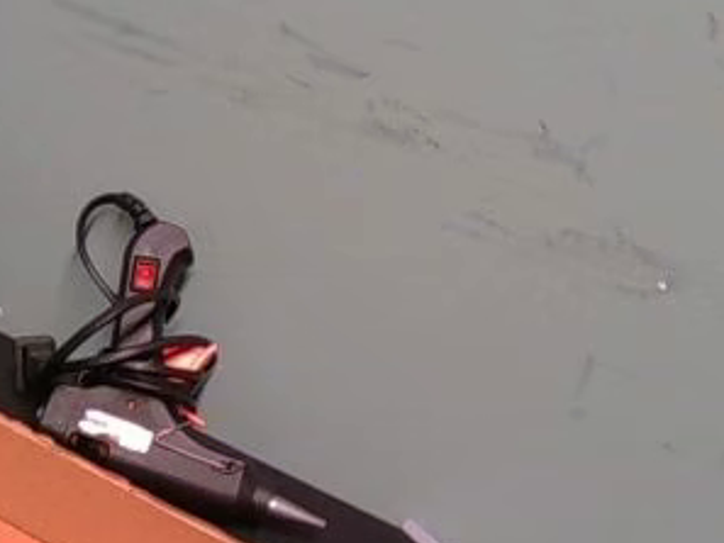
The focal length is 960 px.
What's the depth to point (403, 364)?
411 mm.
How far is point (325, 500) from where the picture was taken?
431 mm.
Next, the distance between point (644, 98) and point (437, 495).
186 mm.
